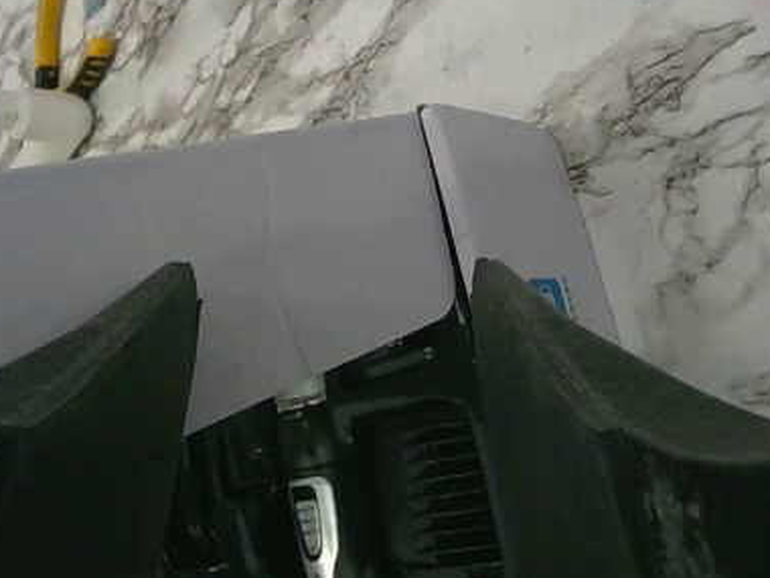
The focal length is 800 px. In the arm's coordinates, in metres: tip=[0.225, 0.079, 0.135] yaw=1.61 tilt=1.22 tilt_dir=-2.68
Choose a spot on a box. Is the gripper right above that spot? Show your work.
Box: pixel (333, 238)
Going straight down, the gripper lands at: (663, 280)
Offset right in the picture ~ -0.026 m
Offset up in the picture ~ 0.010 m
Picture right, in the arm's axes = (cos(yaw), sin(yaw)) = (cos(1.61), sin(1.61)) = (-0.039, 0.999)
Picture up, in the arm's axes = (-sin(yaw), cos(yaw)) = (-0.999, -0.039)
Move = offset right * picture right + offset up * picture up = -0.026 * (-0.039, 0.999) + 0.010 * (-0.999, -0.039) = (-0.009, -0.026) m
Goal = tip + move = (0.225, 0.079) + (-0.009, -0.026) = (0.216, 0.053) m
Distance to move = sqrt((-0.009)**2 + (-0.026)**2) = 0.028 m
Lined up (within 0.02 m)? 0.028 >= 0.02, so no
